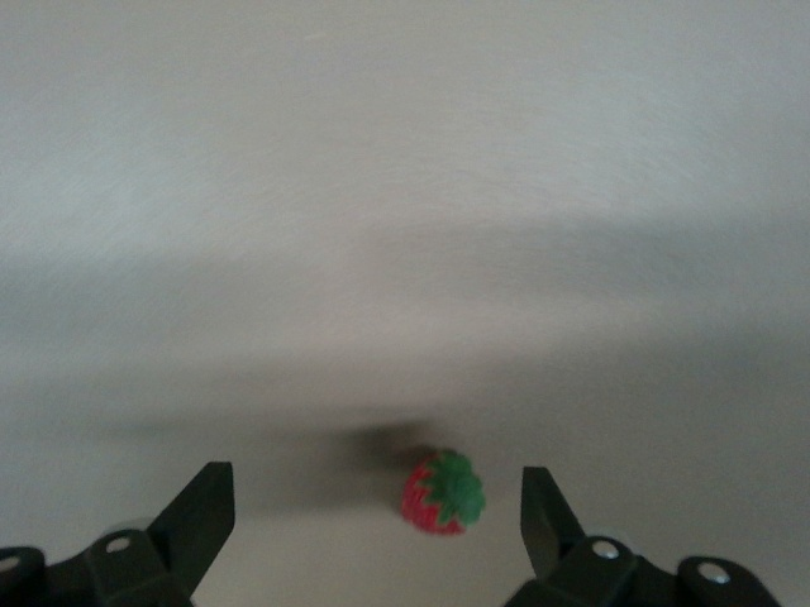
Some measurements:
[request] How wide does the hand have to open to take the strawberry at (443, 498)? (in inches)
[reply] 1.1 in.
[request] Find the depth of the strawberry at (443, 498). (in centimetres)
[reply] 18.0 cm.
